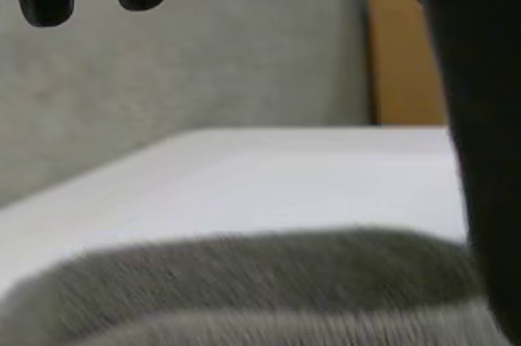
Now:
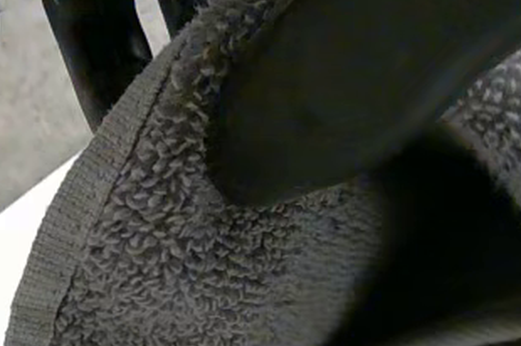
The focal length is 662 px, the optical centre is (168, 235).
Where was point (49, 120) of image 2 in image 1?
out of view
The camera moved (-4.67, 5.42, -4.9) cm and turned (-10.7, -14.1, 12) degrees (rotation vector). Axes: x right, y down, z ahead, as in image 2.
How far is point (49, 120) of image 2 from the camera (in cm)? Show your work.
In image 1: out of view, so can't triangulate
Depth ≈ 71.4 cm
